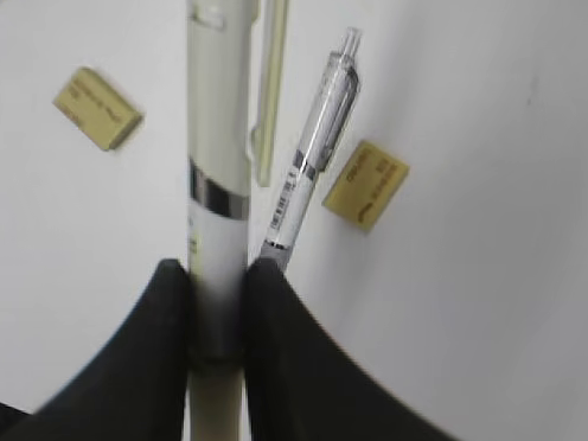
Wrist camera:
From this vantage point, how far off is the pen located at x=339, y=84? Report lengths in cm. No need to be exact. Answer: about 23 centimetres
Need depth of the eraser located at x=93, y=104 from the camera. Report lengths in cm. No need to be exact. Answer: about 25 centimetres
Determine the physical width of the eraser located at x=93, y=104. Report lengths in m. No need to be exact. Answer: about 0.02 metres
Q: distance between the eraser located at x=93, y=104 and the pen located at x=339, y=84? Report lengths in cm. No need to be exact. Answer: about 10 centimetres
